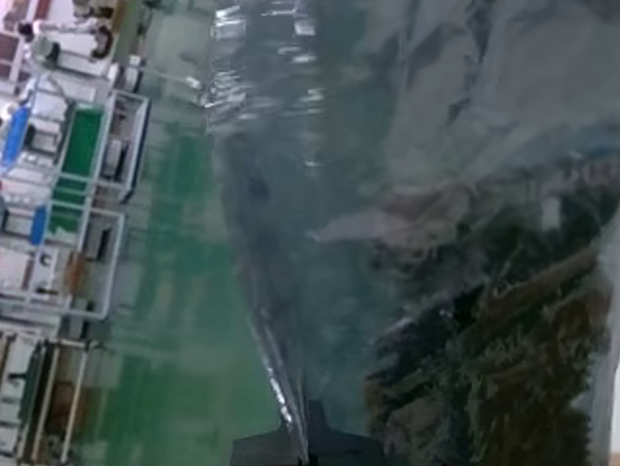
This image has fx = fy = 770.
Give the depth of the spot at x=121, y=160 relative to the camera. (Unit: m) Number only.

7.07

How far does the spot at x=164, y=188 lie from the point of view of this shot in m? Number only.

5.75

Work out how far the spot at x=86, y=194 is from the spot at x=164, y=188. (Unit: m) Number only.

1.32

Camera-to-spot at x=6, y=16 range in m? Number only.

7.64

Please determine whether the spot at x=135, y=357 is closer to the camera than the spot at x=96, y=221.

yep

Straight-line distance, the spot at x=96, y=221 to the spot at x=6, y=16 in m? Number only.

2.58

